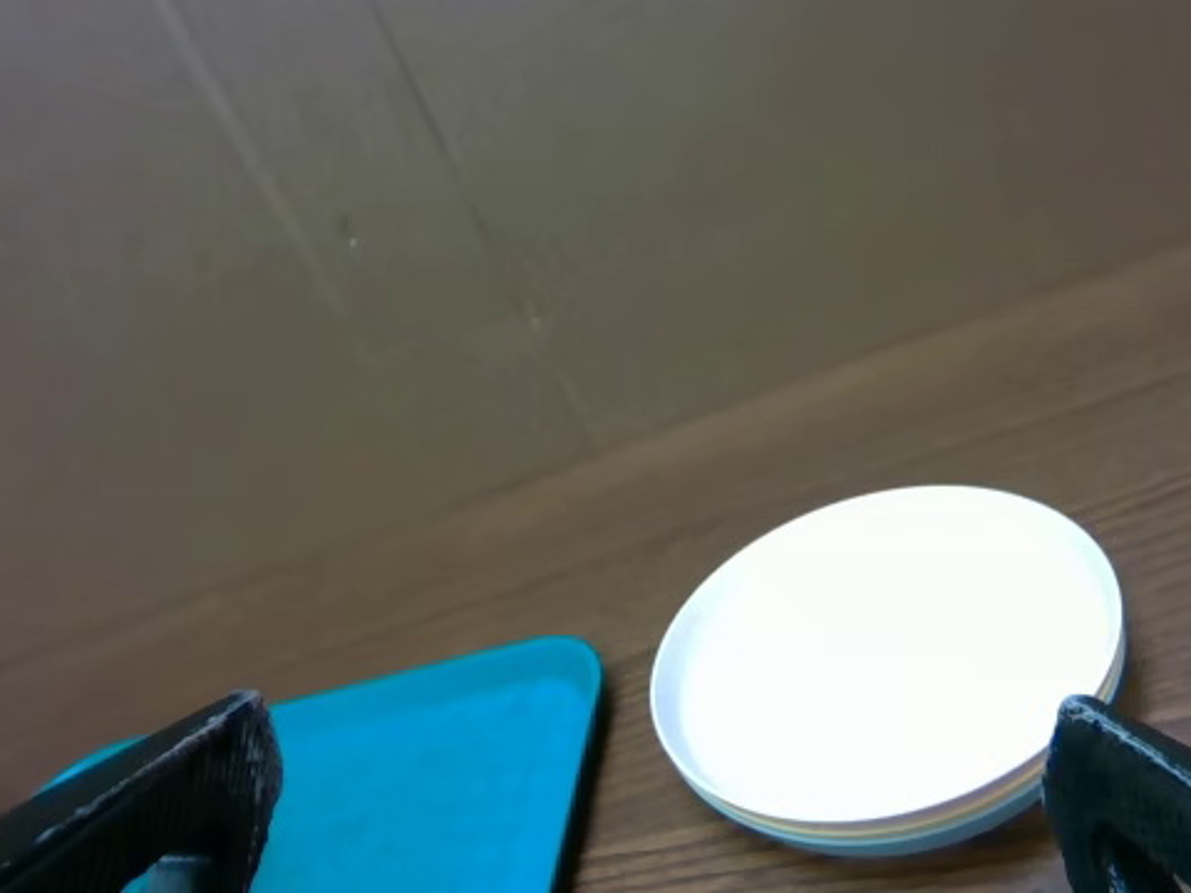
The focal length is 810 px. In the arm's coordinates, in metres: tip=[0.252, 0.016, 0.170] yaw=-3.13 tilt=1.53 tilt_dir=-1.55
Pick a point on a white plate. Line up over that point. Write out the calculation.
White plate: at (882, 646)
Spot straight below the gripper: below the image
Offset right in the image ~ 0.024 m
Offset up in the image ~ 0.198 m
Image right, in the arm's axes = (cos(yaw), sin(yaw)) = (cos(-3.13), sin(-3.13)) = (-1.000, -0.012)
Image up, in the arm's axes = (-sin(yaw), cos(yaw)) = (0.012, -1.000)
Move = offset right * image right + offset up * image up = 0.024 * (-1.000, -0.012) + 0.198 * (0.012, -1.000) = (-0.022, -0.198) m
New position = tip + move = (0.252, 0.016) + (-0.022, -0.198) = (0.230, -0.182) m
Distance to move = sqrt((-0.022)**2 + (-0.198)**2) = 0.199 m
Lined up already (within 0.02 m)? 0.199 >= 0.02, so no
